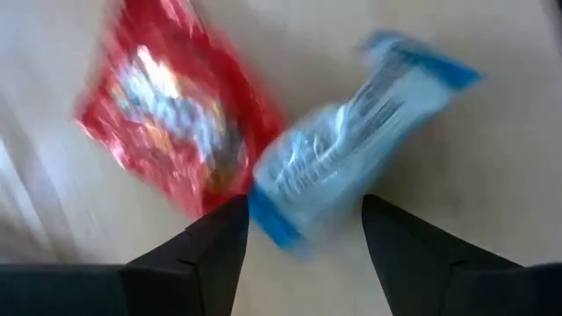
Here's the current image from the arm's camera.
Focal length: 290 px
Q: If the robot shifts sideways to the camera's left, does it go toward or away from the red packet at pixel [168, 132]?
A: toward
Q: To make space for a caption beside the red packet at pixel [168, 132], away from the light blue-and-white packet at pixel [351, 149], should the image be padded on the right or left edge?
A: left
